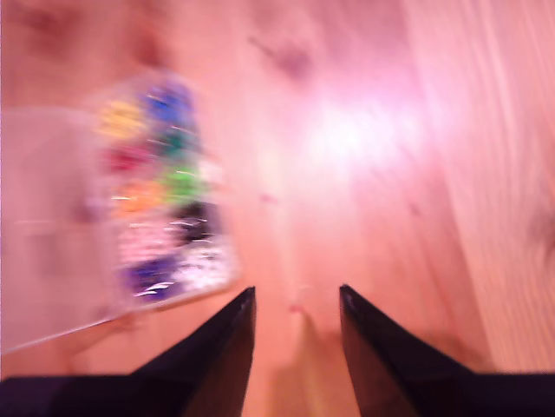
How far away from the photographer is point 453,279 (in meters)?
0.172

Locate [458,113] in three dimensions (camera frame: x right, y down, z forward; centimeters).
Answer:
(7.5, -4.3, 17.0)

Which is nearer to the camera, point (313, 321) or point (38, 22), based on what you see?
point (313, 321)

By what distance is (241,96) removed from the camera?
0.188 m

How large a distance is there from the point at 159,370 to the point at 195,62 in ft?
0.508

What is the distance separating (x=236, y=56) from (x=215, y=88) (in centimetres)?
1.8

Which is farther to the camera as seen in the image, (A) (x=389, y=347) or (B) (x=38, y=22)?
(B) (x=38, y=22)

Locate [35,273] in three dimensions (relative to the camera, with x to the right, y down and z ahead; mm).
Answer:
(-134, 32, 212)

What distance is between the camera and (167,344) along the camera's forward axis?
0.651ft

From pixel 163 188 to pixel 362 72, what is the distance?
10.7cm

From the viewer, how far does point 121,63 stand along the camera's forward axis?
0.198m

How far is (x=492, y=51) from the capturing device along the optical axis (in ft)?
0.548

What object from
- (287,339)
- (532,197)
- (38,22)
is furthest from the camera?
(38,22)

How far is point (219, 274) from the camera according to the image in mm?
190

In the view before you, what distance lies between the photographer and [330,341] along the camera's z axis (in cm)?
18.3

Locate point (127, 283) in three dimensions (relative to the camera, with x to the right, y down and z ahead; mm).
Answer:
(-76, 34, 192)

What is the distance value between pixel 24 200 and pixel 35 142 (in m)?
0.033

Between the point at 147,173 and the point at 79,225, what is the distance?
1.81 inches

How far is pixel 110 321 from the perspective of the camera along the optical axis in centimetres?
20.3

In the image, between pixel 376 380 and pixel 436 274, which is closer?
pixel 376 380

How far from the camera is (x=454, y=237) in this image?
171 millimetres

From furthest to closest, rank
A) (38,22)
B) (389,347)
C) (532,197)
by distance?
(38,22) > (532,197) > (389,347)

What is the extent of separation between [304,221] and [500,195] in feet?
0.278
